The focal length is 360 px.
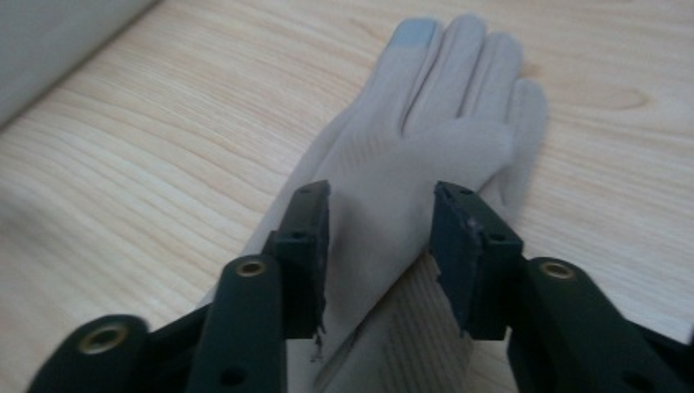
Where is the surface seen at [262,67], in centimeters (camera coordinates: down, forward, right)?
(-6.6, 18.2, -4.2)

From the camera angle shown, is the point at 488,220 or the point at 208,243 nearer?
the point at 488,220

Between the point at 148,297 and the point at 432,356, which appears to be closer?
the point at 432,356

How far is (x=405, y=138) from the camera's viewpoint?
11.4 centimetres

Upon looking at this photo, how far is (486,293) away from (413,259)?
2.7 cm

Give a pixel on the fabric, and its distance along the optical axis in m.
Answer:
[385, 246], 0.096 m

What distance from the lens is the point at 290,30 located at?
194 millimetres

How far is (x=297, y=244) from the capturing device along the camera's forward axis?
0.072m

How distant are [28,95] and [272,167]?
0.150 m

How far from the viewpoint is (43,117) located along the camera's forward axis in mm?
187

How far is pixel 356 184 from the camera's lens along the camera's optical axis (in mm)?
104

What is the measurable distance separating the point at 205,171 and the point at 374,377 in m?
0.110

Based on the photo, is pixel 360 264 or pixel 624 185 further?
pixel 624 185

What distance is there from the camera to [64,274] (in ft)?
0.457

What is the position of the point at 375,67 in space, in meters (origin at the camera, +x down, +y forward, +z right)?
(-0.055, 0.150, 0.013)

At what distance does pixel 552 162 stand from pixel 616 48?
71 millimetres

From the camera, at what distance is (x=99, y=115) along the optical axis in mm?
182

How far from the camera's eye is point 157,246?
0.459ft
